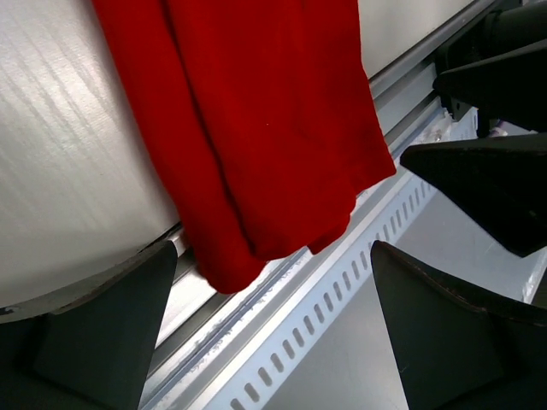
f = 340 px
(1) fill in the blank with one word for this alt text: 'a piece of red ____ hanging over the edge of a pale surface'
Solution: cloth
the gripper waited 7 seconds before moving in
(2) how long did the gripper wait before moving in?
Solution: it waited 7 seconds.
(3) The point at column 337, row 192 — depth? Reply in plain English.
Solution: 7.3 in, roughly.
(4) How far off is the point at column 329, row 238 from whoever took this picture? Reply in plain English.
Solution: Approximately 7.5 in.
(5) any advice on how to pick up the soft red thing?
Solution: pinch a fold of it gently and lift slowly so it doesn't snag on the metal edge.
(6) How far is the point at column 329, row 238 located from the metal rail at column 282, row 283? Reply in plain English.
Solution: Just about 1.5 in.
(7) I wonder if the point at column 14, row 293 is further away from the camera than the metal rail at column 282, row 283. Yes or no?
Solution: no
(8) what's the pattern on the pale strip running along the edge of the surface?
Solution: a row of small slots
